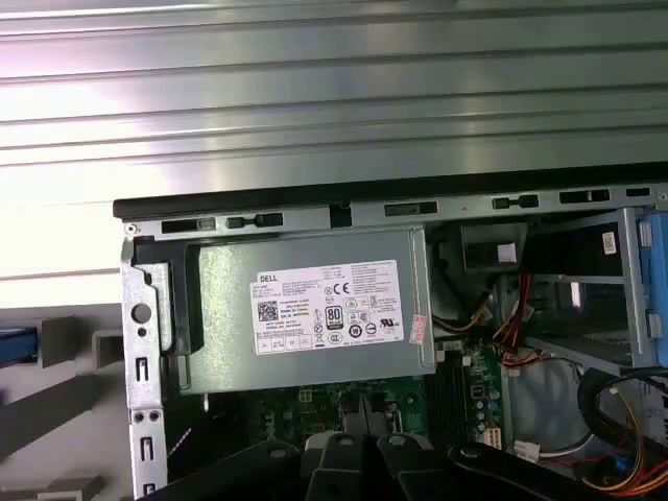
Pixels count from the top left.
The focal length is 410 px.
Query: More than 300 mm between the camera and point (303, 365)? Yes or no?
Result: No.
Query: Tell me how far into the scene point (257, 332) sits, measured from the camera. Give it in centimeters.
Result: The camera is separated from point (257, 332) by 21.4 cm.
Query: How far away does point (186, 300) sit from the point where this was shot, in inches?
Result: From the viewpoint of this photo, point (186, 300) is 8.1 in away.
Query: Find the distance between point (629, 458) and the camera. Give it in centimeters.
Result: The camera is separated from point (629, 458) by 35.0 cm.
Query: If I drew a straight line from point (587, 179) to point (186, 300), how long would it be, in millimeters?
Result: The 3D distance between point (587, 179) and point (186, 300) comes to 214 mm.
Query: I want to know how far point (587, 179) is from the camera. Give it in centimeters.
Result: Point (587, 179) appears at a camera distance of 21.2 cm.
